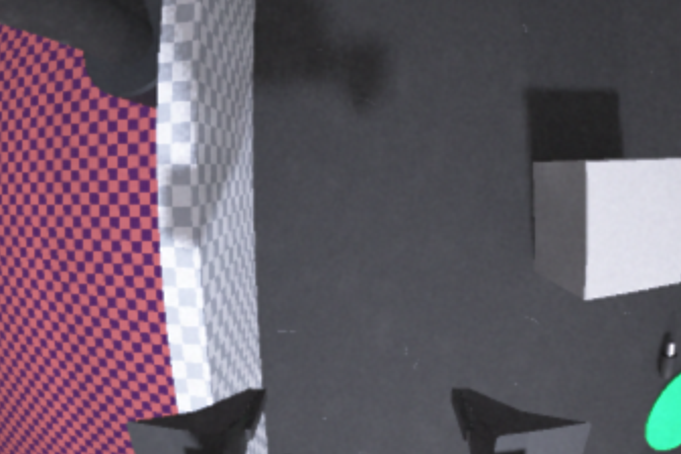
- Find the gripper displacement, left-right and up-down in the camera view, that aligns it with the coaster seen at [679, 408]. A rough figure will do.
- Right by 34 cm, then down by 17 cm
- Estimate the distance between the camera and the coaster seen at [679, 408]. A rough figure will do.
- 32 cm
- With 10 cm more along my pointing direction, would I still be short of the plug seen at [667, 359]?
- Yes
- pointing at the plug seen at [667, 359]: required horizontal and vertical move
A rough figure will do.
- Right by 29 cm, then down by 10 cm
